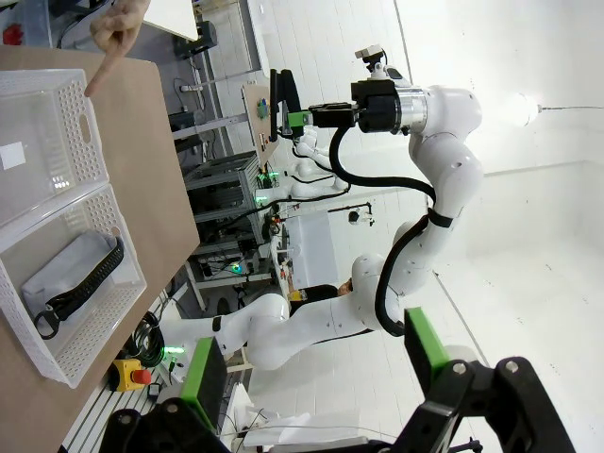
<question>The point at column 432, row 160 — depth?
A) 112cm B) 56cm C) 79cm D) 160cm</question>
<answer>B</answer>
<question>the depth at the point at column 554, row 209?
A) 377cm B) 179cm</question>
<answer>A</answer>
<question>What is the depth value of the point at column 487, row 318?
A) 505cm B) 305cm C) 837cm D) 184cm</question>
<answer>B</answer>
<question>Taking 90cm as the threshold, is the point at column 113, row 384 beyond it from the camera?
A) Yes B) No</question>
<answer>B</answer>
<question>Do you think the point at column 164, row 153 or the point at column 576, row 245 is closer to the camera?
A) the point at column 164, row 153 B) the point at column 576, row 245</question>
<answer>A</answer>
